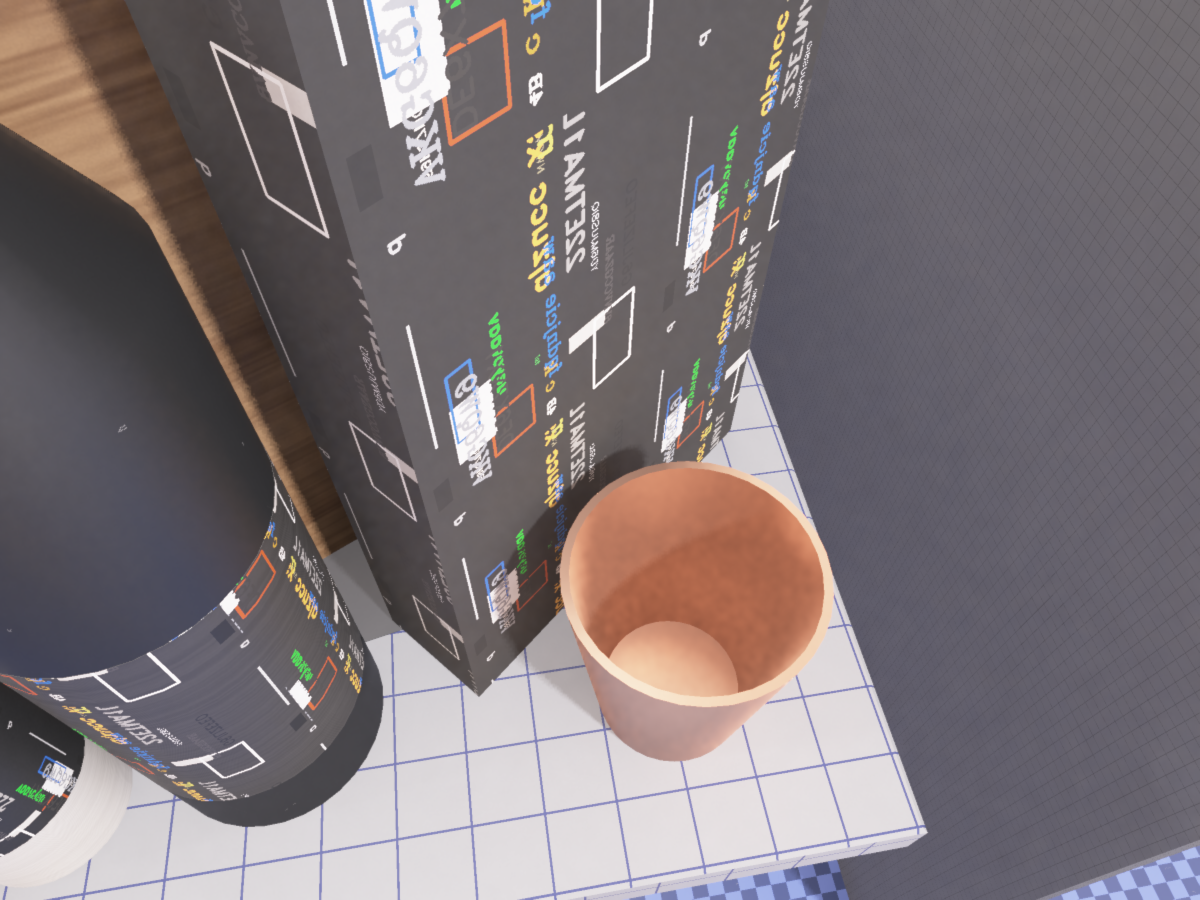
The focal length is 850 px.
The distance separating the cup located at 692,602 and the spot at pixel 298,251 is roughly 23.6 centimetres.
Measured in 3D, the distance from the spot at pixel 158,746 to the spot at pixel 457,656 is 11.4 centimetres.
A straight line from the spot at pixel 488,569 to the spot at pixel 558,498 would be 3.7 centimetres long.
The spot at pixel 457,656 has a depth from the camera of 33.3 centimetres.
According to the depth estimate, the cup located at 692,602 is 36.2 centimetres from the camera.
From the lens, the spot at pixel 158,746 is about 24.5 centimetres away.
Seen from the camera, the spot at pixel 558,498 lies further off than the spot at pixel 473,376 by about 8.9 centimetres.
